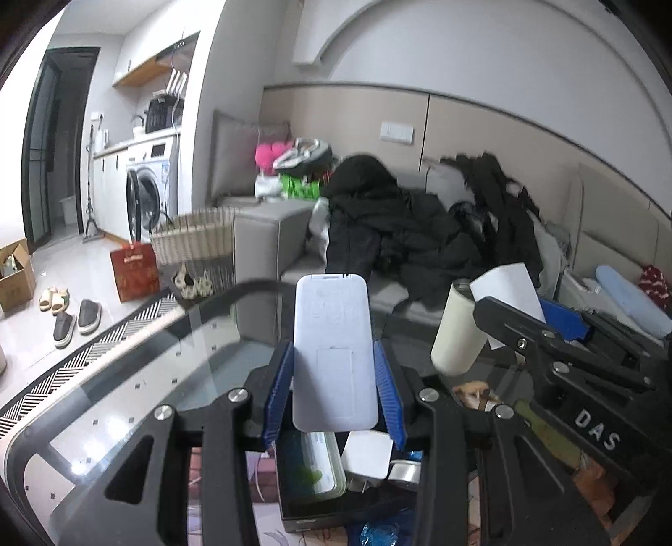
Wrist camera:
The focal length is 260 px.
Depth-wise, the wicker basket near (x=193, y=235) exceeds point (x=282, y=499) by 78.6 cm.
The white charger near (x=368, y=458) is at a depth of 19.5 cm.
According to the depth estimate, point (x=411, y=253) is 83.5 cm from the camera.
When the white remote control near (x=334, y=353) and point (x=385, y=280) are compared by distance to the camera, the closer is the white remote control near (x=334, y=353).
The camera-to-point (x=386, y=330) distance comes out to 46.3 cm.
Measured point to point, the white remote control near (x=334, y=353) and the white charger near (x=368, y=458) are 15.0 cm apart.
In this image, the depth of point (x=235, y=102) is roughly 115.6 cm.
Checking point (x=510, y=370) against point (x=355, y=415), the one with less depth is point (x=355, y=415).
